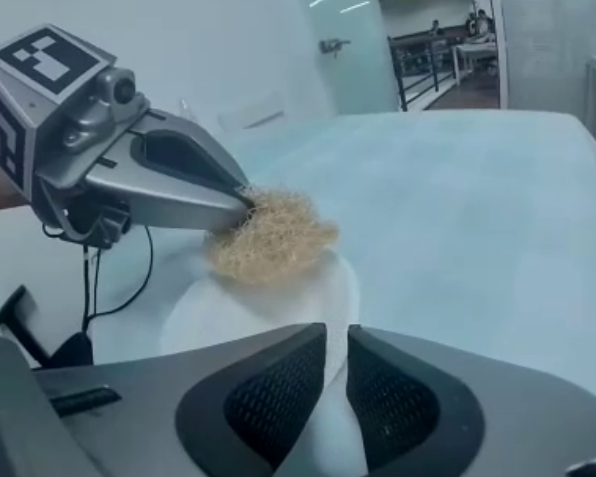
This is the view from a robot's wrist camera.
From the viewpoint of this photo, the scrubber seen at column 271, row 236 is 14.1 cm away.
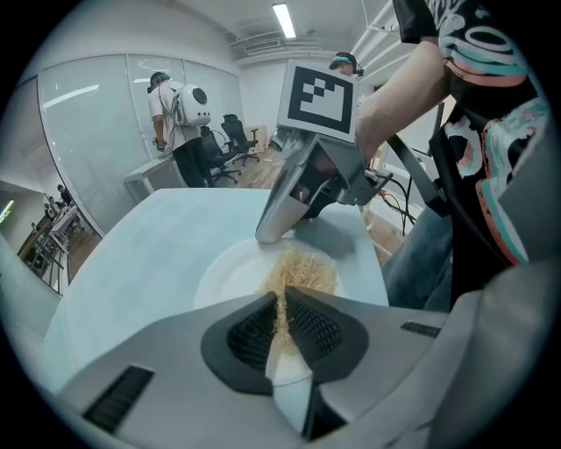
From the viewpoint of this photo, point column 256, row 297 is 9.4 cm away.
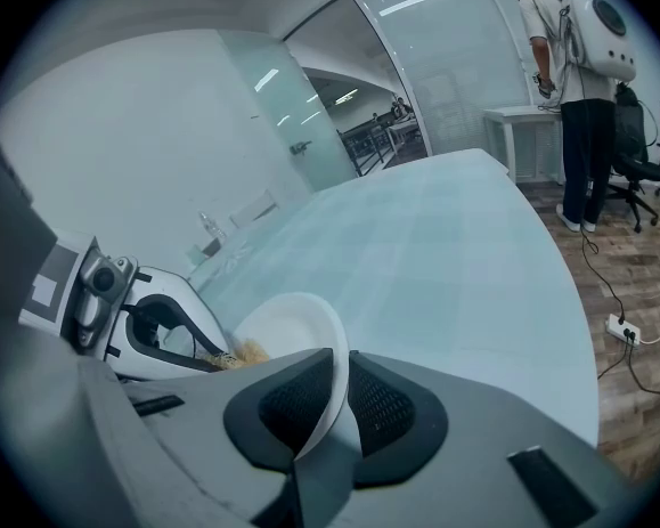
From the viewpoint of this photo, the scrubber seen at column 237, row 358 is 11.4 cm away.
